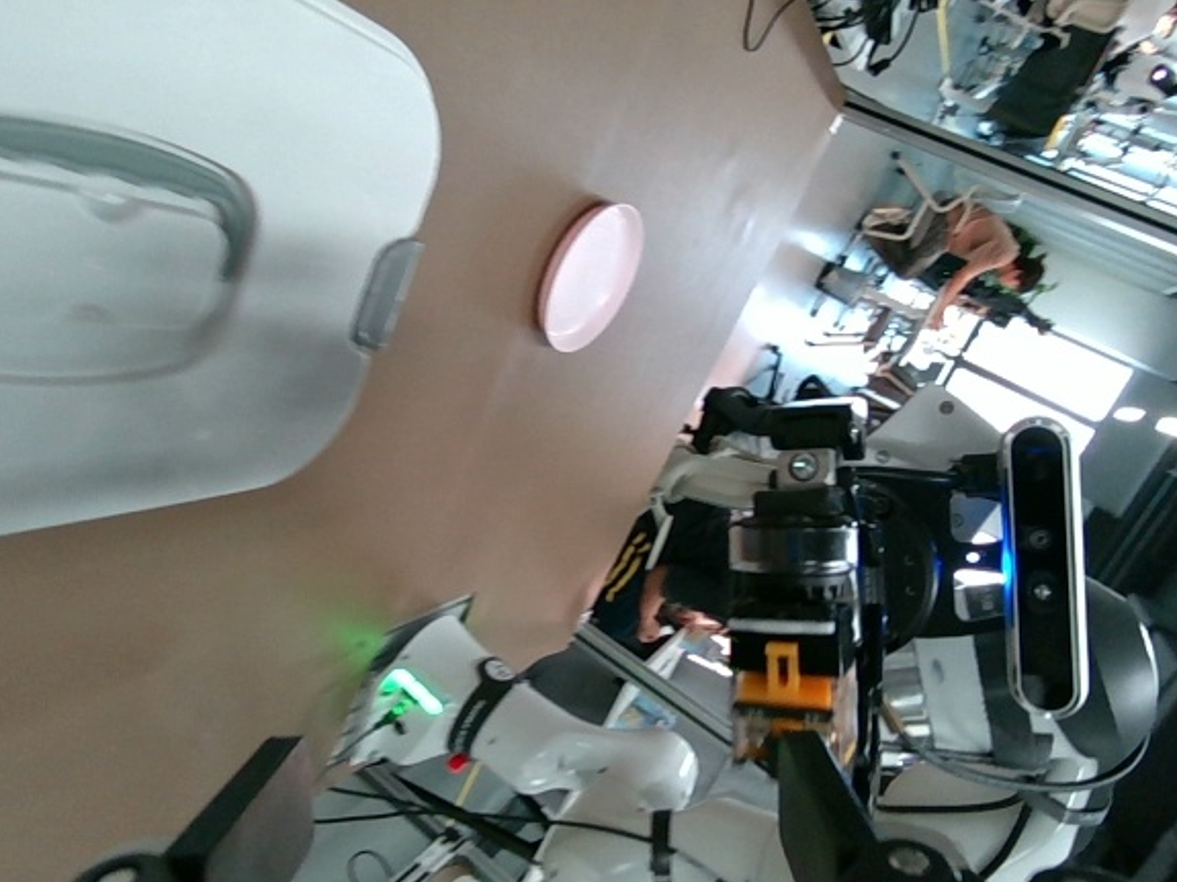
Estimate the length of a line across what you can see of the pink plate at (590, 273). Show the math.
Real size ≈ 17.9 cm
Opposite edges: (553, 347), (624, 204)
Size in the image = sqrt((624 - 553)^2 + (347 - 204)^2) = 160 px
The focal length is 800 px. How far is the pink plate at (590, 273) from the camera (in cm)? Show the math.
Distance from the camera = focal length * real size / size in the image = 800 * 17.9 / 160 = 89.5 cm
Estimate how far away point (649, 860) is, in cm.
82.0
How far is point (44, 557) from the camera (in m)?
0.522
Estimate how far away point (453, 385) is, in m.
0.812
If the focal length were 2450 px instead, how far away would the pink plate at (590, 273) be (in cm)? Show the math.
Distance from the camera = focal length * real size / size in the image = 2450 * 17.9 / 160 = 274.1 cm
